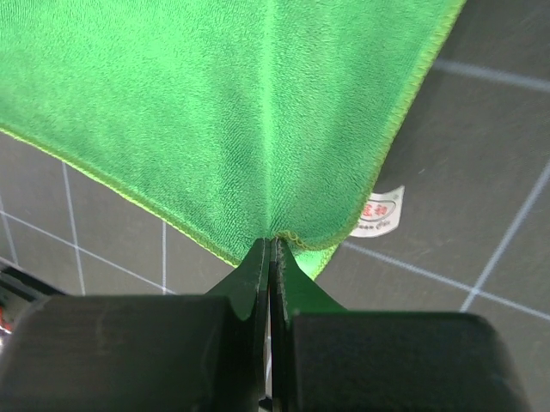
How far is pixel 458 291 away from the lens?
0.193 meters

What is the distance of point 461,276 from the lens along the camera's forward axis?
18.9cm

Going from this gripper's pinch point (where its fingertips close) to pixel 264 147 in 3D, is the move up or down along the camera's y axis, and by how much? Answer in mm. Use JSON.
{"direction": "up", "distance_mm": 44}

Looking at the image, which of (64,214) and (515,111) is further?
(64,214)

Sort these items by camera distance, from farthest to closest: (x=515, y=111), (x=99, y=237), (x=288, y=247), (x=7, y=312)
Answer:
(x=99, y=237) > (x=515, y=111) > (x=288, y=247) > (x=7, y=312)

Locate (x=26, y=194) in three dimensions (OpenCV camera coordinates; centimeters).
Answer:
(-24.2, -1.1, 32.2)

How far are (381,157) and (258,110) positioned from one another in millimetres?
57

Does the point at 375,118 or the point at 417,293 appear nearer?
the point at 375,118

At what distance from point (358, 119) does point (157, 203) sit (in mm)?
111

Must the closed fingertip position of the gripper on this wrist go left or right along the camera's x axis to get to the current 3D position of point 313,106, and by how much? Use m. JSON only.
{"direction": "right", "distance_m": 0.018}

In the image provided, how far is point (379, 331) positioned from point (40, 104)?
221mm

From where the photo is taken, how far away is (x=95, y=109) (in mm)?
179

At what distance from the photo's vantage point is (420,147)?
170mm

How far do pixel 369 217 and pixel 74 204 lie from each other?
25.7 cm

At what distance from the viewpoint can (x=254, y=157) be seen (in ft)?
0.508

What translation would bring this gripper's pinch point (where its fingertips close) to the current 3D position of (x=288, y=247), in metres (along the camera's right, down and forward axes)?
(0.007, -0.002, -0.020)

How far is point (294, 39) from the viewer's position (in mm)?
134

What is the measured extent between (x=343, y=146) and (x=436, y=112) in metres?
0.056

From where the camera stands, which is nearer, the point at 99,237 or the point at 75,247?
the point at 99,237

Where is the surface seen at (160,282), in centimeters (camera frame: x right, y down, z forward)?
(-10.3, 6.8, 29.7)

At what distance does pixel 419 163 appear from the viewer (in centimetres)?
17.4

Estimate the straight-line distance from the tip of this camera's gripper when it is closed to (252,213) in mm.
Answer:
21

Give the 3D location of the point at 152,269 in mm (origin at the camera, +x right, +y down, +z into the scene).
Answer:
(-108, 56, 293)

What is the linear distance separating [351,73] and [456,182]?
8.3cm

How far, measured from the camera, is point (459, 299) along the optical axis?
19.5 cm

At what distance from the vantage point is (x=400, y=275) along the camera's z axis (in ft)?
0.668

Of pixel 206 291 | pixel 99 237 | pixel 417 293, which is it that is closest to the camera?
pixel 206 291
